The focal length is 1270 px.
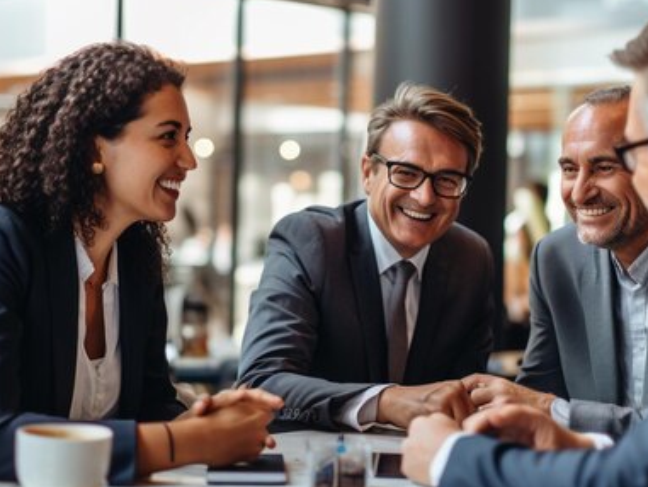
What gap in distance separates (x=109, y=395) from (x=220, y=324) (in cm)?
671

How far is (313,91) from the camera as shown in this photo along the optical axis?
32.4 feet

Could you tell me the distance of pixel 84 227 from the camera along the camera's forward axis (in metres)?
2.36

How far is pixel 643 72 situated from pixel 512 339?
5619mm

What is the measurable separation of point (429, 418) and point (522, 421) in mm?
139

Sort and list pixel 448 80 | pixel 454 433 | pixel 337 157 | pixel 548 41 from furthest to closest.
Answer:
pixel 548 41 > pixel 337 157 > pixel 448 80 > pixel 454 433

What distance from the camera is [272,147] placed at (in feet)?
32.2

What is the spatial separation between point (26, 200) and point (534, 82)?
10996 millimetres

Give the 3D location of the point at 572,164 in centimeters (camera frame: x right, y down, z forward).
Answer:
(55, -18, 281)

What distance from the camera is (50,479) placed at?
1.63 metres

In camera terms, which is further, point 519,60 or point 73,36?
point 519,60

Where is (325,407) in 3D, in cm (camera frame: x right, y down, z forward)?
(0, 31, 243)

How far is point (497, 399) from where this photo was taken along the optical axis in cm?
232

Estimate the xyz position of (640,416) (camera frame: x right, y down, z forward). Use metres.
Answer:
(0.60, 0.32, 2.37)

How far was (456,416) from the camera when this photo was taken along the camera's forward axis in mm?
2265

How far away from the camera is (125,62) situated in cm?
243

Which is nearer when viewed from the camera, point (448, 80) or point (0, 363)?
point (0, 363)

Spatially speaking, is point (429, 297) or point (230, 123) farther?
point (230, 123)

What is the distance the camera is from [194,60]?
8.94 m

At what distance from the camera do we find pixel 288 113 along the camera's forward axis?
982cm

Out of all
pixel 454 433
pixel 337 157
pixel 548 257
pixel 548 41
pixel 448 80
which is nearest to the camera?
pixel 454 433

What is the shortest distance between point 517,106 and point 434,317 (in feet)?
37.2

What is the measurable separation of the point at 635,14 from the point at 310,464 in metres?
10.6
